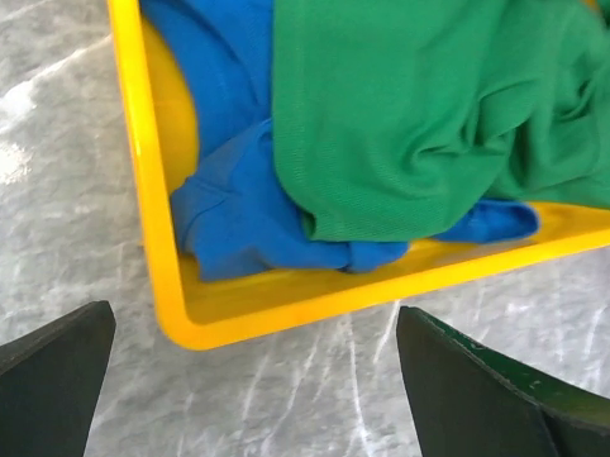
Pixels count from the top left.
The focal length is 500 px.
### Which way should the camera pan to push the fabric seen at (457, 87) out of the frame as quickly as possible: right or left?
Left.

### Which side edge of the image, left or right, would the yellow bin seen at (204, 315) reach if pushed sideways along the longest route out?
Right.

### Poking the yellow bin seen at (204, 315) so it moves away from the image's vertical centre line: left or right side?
Right.

